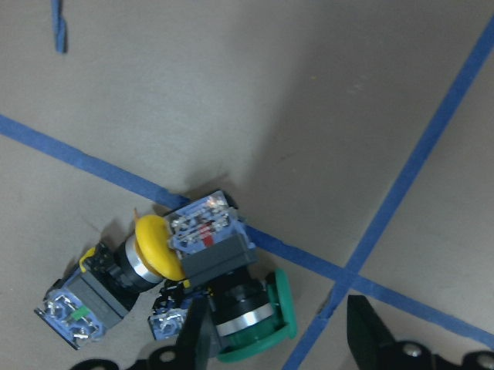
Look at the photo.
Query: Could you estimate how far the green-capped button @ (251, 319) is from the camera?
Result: 17.0 centimeters.
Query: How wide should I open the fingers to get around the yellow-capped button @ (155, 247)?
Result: 1.5 centimeters.
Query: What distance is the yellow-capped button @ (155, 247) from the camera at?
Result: 17.6 centimeters.
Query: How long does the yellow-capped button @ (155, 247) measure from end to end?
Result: 3.3 centimeters.
